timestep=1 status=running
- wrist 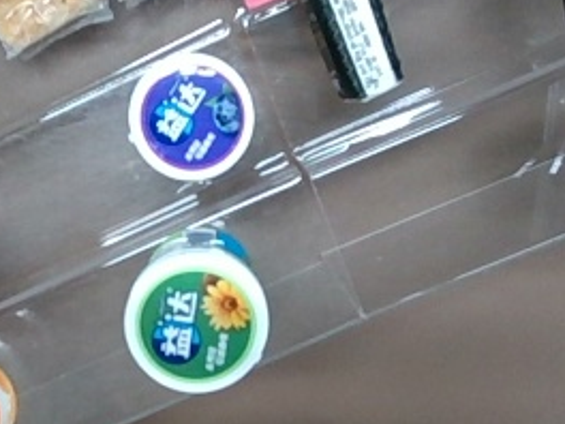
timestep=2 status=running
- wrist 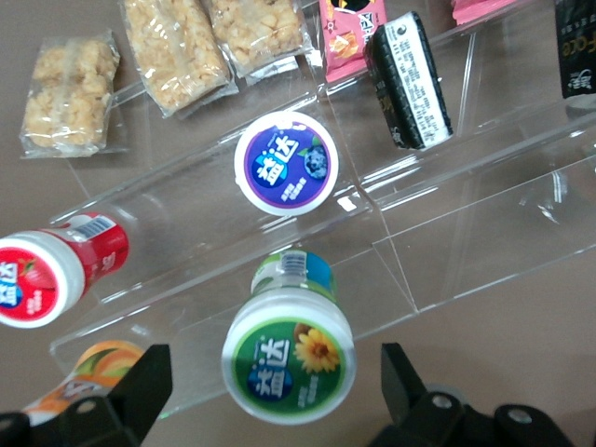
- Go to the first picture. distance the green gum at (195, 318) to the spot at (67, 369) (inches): 10
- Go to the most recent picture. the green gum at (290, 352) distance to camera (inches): 6
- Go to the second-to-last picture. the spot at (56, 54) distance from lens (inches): 20
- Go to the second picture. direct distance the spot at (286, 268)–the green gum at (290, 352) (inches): 2
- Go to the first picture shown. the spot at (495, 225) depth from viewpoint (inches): 22
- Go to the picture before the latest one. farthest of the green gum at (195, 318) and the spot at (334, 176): spot at (334, 176)
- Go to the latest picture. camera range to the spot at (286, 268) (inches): 8
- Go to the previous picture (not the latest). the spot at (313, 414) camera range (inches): 22
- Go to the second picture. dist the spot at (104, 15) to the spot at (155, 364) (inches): 13
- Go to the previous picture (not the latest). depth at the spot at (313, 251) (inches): 21
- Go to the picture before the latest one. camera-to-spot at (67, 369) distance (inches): 21
